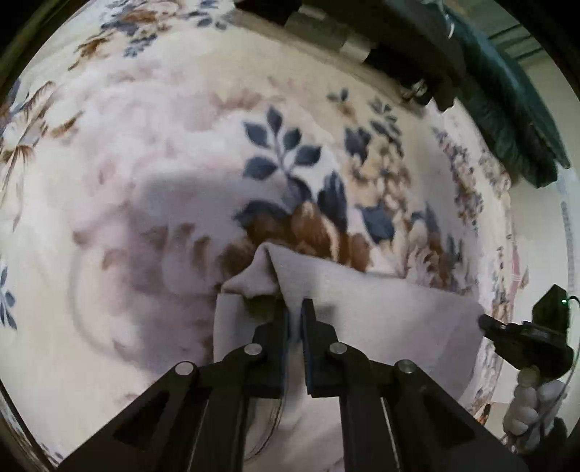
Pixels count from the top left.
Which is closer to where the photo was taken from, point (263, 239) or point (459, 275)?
Point (263, 239) is closer.

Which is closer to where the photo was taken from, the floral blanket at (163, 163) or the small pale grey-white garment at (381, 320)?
The floral blanket is closer.

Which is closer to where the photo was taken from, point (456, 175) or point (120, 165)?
Point (120, 165) is closer.

